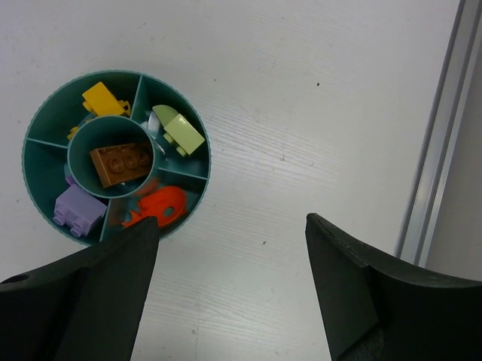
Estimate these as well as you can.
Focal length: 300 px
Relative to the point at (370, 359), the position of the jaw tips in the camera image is higher.
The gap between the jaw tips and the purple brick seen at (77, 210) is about 14.1 cm.
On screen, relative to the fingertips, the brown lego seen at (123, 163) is higher.
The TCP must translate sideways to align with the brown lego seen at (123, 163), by 9.7 cm to the left.
